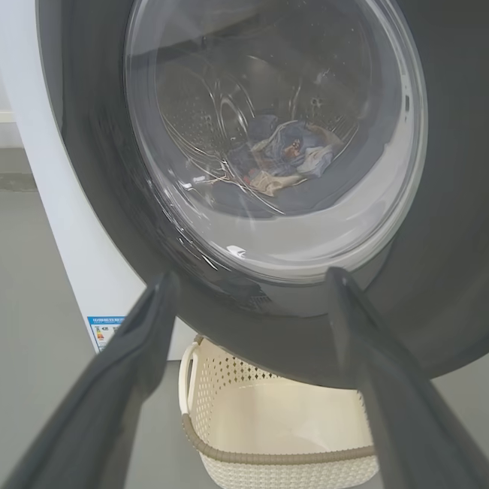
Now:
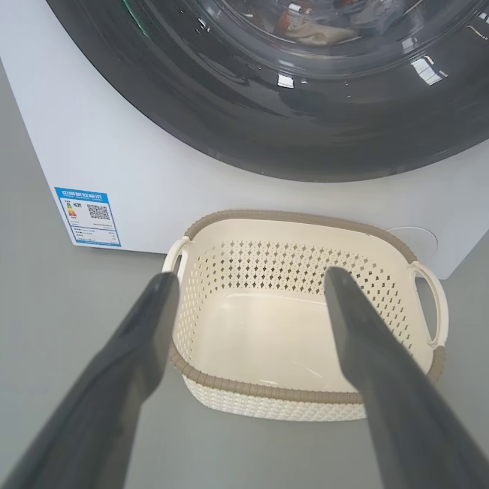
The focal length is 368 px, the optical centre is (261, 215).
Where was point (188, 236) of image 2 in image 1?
[197, 341]
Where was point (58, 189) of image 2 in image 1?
[90, 318]
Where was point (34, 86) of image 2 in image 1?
[81, 242]
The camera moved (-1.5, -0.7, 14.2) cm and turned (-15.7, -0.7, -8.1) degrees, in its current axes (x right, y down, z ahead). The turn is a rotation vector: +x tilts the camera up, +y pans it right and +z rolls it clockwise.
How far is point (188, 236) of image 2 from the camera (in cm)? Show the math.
Match in image 1: (197, 341)
Lens distortion: small
Corrected for the turn = (197, 341) rotated by (15.7, 0.7, 8.1) degrees = (195, 226)
Disparity in y = 226 - 236 = -10 px
Pixels from centre = 226 - 215 = 11 px
Depth = (focal length * move down - pixels from centre * move ahead) / disparity = (368 * (-0.7) - 11 * 14.2) / (-10) = (-257.6 - 156.2) / (-10) = -413.8 / (-10) = 41.4 cm
